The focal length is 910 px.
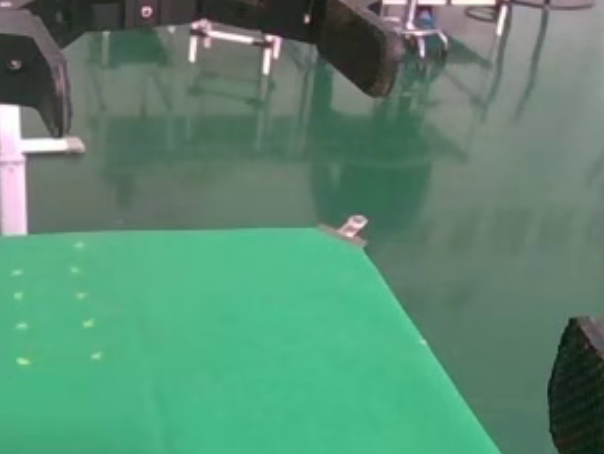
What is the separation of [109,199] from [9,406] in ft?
6.877

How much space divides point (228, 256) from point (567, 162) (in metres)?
2.417

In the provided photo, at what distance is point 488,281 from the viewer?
8.788 ft

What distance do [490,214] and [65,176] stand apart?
56.12 inches

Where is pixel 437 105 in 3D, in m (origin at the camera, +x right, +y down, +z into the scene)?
(0.529, -0.477, 3.749)

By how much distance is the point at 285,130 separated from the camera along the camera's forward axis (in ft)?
11.433

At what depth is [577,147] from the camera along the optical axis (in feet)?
11.376

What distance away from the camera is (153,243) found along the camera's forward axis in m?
1.223

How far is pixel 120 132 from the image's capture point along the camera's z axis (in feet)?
11.282

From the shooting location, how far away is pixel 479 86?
393.6 centimetres

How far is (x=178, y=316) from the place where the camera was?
1.084 meters

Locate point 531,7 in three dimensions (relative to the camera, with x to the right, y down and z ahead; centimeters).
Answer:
(115.3, -110.9, 485.9)

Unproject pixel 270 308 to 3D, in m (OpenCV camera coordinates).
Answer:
(-0.040, 0.100, 1.104)

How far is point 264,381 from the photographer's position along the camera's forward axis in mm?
988

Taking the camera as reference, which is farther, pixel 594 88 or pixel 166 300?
pixel 594 88

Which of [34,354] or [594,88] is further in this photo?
[594,88]

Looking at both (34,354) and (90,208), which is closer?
(34,354)

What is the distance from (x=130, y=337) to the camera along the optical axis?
3.416 ft

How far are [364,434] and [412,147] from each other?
256.1 cm

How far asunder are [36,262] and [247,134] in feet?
7.572

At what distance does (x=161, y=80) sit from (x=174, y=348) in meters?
3.000
